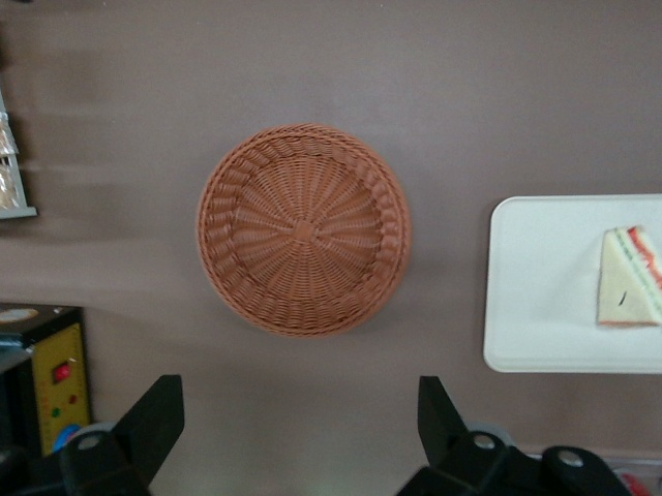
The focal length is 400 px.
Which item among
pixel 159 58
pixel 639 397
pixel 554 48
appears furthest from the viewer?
pixel 639 397

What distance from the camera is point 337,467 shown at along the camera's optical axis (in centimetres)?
66.8

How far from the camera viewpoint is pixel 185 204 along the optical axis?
603 millimetres

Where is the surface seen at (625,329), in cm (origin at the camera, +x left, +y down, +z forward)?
(-43.4, 11.3, 59.3)

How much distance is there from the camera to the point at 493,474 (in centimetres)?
9.2

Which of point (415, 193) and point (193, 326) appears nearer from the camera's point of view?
point (415, 193)

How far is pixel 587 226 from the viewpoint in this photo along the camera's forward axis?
0.57 metres

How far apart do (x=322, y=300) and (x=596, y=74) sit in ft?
1.59

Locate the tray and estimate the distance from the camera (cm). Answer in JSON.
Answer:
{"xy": [528, 310], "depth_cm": 59.6}

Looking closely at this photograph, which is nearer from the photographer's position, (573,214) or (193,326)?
(573,214)

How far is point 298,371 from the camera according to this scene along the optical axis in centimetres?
64.1

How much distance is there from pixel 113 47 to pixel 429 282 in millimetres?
570

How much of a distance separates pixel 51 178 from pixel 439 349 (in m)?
0.65

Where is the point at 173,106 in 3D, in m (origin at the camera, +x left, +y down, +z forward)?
(0.232, -0.212, 0.577)

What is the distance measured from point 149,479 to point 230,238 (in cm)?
49.0

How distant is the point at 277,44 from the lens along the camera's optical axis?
21.74 inches

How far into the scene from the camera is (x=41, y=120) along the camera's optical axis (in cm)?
59.3

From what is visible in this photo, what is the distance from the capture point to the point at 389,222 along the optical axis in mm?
555
